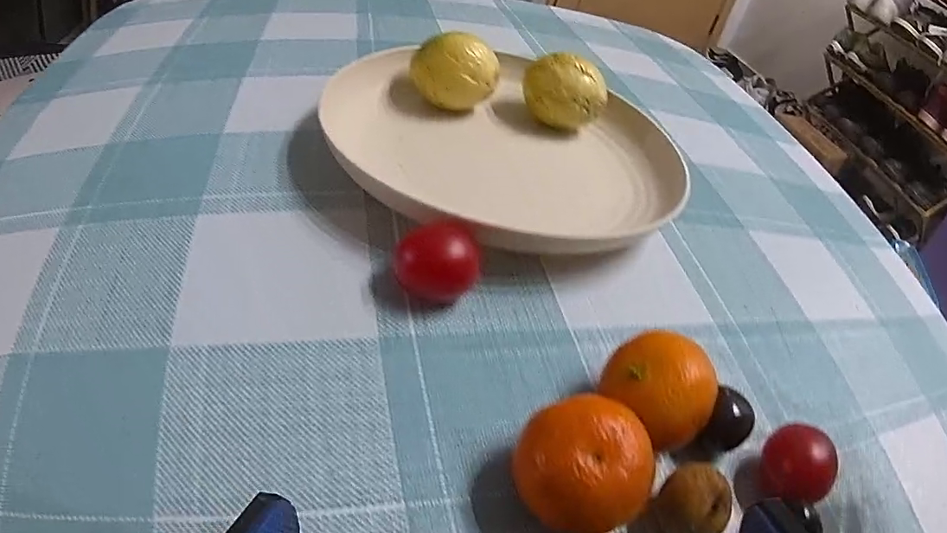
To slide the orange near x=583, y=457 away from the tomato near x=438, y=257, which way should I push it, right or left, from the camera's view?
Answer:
right
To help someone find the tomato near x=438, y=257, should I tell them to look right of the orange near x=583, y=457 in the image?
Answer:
no
